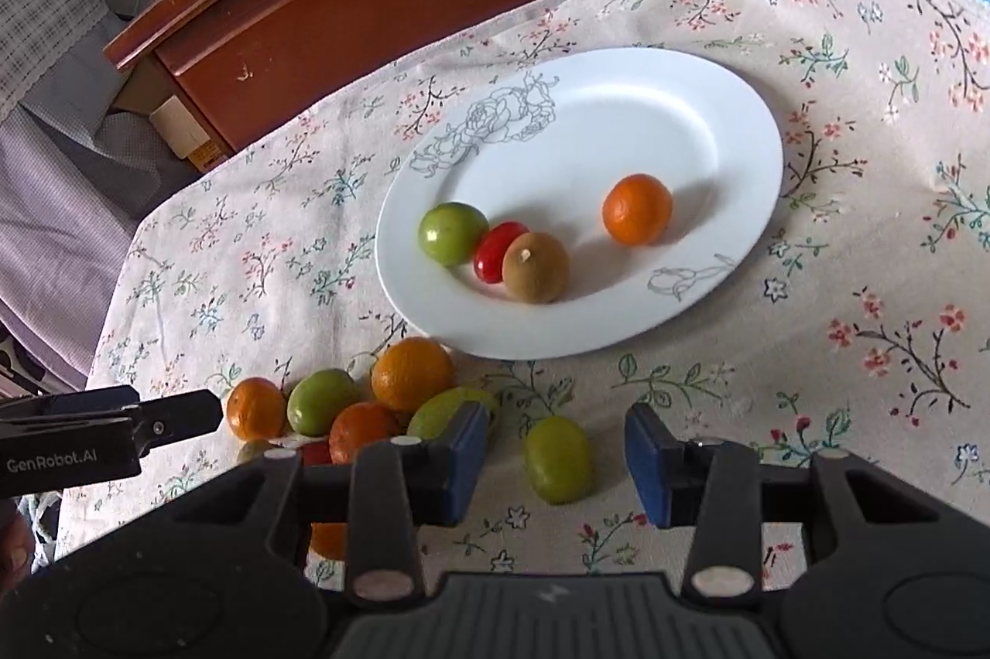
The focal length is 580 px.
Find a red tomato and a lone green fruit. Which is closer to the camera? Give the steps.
Red tomato: pixel (498, 250), depth ≈ 24.6 cm
Lone green fruit: pixel (558, 459), depth ≈ 18.3 cm
Compare the depths: 18.3 < 24.6
Answer: lone green fruit
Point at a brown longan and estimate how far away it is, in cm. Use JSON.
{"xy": [535, 268], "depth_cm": 22.4}
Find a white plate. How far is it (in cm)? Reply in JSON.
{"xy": [746, 148], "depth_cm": 24.5}
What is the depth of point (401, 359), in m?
0.22
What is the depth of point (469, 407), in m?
0.13
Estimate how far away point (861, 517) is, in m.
0.07
